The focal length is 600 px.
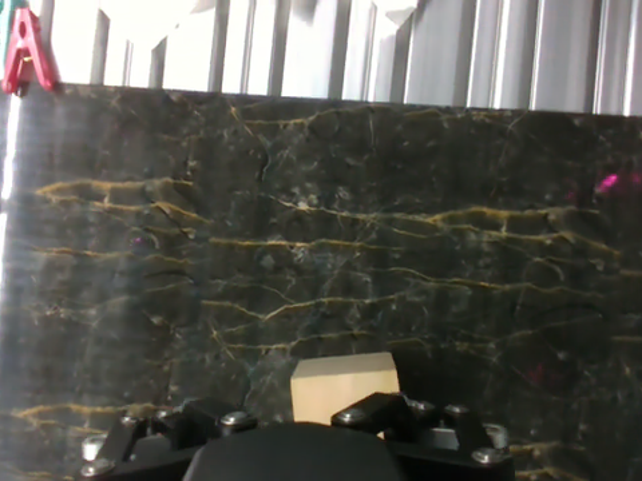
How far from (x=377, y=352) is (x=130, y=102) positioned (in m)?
0.227

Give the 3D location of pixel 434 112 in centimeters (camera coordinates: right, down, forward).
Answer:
(7.1, -8.0, 38.2)

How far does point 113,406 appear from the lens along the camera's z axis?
0.388 meters

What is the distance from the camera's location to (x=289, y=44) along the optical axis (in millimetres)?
389

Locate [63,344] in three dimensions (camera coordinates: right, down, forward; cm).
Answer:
(-16.7, 6.7, 39.0)

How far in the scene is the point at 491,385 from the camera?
376mm

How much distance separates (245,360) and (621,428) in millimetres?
232

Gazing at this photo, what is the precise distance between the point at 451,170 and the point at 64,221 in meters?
0.251

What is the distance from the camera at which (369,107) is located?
38.4 centimetres

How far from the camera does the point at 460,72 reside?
0.383 metres

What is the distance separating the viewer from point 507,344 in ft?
1.232

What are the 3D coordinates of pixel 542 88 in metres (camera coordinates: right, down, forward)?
(0.137, -0.094, 0.380)

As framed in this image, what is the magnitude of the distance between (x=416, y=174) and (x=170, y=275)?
170 mm

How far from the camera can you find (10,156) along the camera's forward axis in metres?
0.395

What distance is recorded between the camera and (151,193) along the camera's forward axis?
39.0cm

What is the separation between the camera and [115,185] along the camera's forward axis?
391 millimetres

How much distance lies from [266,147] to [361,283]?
106 millimetres
